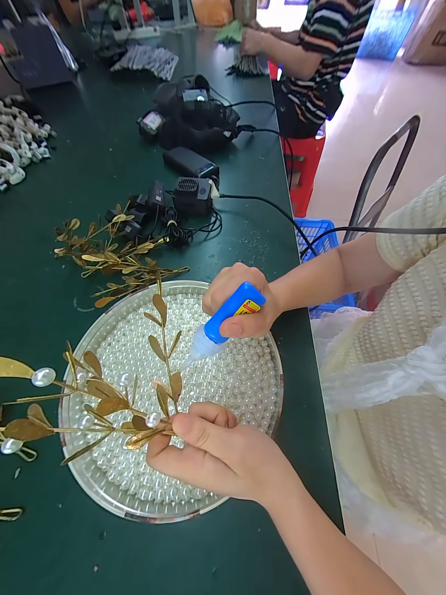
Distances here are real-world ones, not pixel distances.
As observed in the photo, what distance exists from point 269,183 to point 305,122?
91.5cm

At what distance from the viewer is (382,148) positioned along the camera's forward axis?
62.9cm

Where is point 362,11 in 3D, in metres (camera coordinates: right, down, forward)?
(0.550, -1.131, 0.799)

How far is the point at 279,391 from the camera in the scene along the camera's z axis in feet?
0.89

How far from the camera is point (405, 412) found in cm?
22.7

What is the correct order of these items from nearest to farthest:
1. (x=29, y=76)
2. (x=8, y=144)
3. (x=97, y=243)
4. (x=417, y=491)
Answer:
1. (x=417, y=491)
2. (x=97, y=243)
3. (x=8, y=144)
4. (x=29, y=76)

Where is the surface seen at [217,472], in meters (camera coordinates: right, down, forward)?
(-0.004, 0.129, 0.150)

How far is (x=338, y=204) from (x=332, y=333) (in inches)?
67.36

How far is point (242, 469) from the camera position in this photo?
0.494ft

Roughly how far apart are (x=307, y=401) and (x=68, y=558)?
12.44 inches

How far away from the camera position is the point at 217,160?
56.4 cm

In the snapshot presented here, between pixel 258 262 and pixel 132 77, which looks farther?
pixel 132 77

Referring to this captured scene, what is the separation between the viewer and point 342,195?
1.69m

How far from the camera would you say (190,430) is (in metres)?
0.16

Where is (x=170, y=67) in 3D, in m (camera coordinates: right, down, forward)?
(-0.227, -1.000, 0.877)

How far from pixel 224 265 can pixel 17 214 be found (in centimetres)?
49.3

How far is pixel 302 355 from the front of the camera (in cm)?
32.0

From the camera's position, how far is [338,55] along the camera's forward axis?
34.23 inches

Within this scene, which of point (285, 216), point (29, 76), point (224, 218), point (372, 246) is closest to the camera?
point (372, 246)

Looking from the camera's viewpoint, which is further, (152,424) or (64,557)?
(64,557)

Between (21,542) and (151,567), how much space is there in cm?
14.4

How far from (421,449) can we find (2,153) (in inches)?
38.28

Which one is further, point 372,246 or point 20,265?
point 20,265
